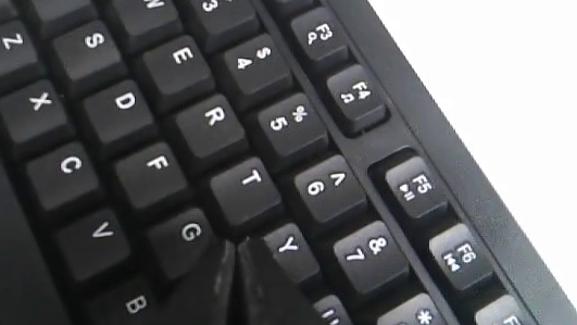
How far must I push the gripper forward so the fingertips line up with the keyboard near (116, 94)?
3.3 centimeters
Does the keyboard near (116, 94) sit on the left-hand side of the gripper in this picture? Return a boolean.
true
